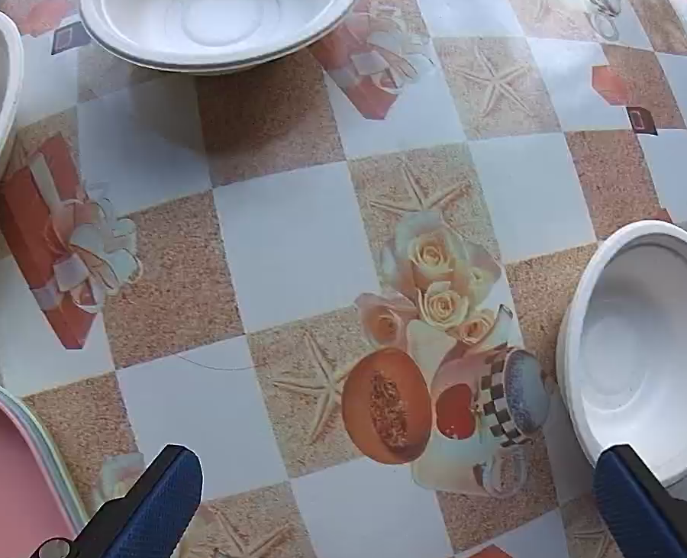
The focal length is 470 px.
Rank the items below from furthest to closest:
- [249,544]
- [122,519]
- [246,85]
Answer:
[246,85] > [249,544] > [122,519]

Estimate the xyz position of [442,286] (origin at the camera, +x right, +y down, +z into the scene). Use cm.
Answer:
(4.7, 0.3, 22.1)

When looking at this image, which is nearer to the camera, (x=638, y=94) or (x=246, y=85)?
(x=246, y=85)

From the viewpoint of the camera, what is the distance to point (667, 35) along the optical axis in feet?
0.914

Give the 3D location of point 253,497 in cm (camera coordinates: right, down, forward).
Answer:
(-4.3, 9.8, 19.5)

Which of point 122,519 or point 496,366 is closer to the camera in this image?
point 122,519

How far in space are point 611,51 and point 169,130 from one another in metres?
0.287

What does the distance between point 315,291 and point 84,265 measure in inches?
4.37

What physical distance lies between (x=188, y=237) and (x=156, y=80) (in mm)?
86

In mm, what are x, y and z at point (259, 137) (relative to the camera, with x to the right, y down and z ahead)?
(-41, -68, 216)

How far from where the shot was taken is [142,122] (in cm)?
20.7

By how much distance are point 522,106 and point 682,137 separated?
144 millimetres

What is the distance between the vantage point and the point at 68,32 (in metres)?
0.206

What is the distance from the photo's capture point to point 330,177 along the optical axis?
0.219 m

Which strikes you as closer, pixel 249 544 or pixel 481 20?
pixel 249 544

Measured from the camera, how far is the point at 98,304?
195 millimetres

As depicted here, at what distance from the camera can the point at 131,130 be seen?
0.677 ft

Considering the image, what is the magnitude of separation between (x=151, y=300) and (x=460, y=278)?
0.146 meters

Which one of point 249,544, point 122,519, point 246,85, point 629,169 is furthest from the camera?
point 629,169

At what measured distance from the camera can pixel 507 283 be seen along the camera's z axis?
0.744 feet

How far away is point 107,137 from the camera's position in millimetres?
204

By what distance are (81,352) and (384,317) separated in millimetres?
143

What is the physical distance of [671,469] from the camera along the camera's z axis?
19.0 cm
